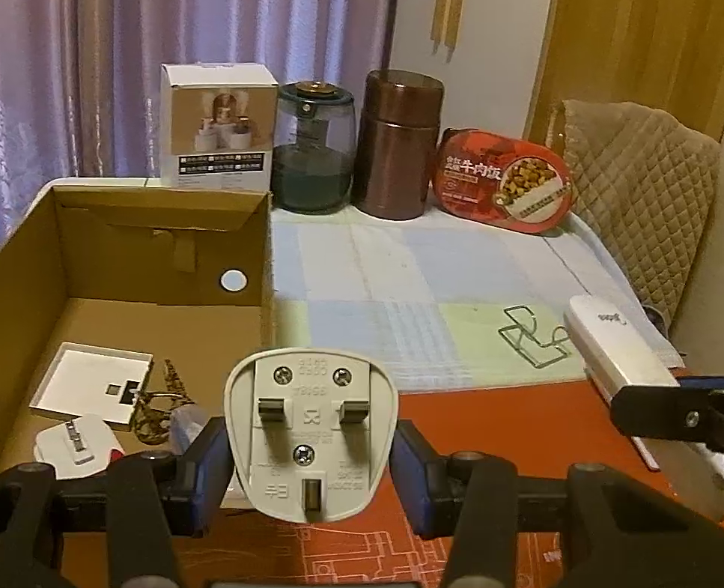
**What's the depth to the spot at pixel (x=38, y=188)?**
~1.53 m

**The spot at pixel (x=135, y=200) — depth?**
~0.48 m

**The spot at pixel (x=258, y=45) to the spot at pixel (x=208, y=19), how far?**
~0.16 m

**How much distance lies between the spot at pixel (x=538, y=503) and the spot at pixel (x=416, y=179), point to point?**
~0.71 m

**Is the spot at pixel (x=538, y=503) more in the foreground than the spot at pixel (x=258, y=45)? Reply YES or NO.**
YES

